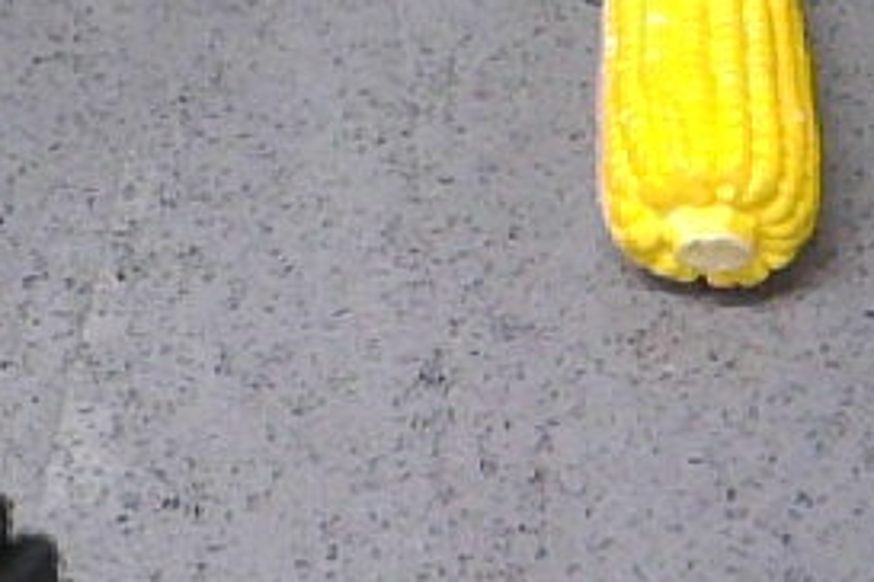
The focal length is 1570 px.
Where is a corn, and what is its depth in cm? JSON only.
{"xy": [709, 107], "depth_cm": 35.6}
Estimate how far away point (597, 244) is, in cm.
38.7
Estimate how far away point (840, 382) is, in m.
0.358
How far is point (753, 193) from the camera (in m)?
0.349
